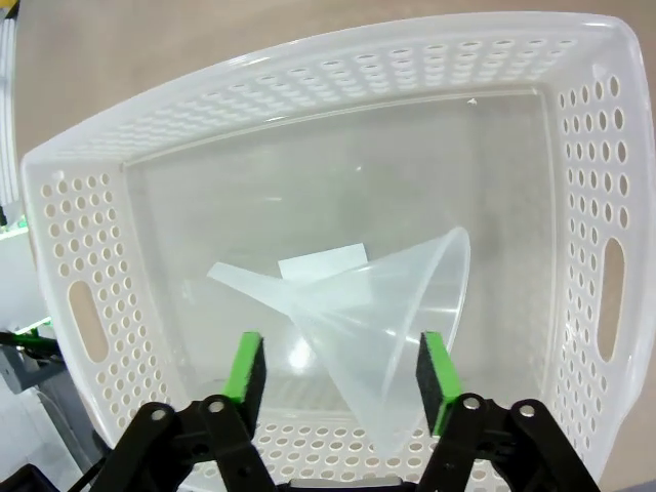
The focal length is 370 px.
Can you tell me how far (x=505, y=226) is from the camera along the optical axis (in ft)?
0.581

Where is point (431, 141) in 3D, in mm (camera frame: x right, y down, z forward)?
(50, -53, 175)

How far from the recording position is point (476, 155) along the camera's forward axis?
0.563 feet

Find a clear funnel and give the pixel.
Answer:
(399, 328)

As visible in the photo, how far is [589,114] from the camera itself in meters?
0.118

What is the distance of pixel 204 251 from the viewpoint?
22.3 centimetres

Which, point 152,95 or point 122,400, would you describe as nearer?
point 152,95

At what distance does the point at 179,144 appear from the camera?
20.3cm

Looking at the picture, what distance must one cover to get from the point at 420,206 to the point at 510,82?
0.079m

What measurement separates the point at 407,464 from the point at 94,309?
0.215 m

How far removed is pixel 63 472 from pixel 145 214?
9.198 feet

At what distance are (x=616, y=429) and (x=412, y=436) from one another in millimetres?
119

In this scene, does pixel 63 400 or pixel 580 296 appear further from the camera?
pixel 63 400

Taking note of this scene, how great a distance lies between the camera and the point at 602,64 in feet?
0.301

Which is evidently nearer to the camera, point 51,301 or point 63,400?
point 51,301

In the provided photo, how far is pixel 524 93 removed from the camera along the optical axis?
157 mm

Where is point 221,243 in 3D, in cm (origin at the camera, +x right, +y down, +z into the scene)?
(-6.6, -0.3, 21.9)

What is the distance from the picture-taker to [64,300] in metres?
0.177
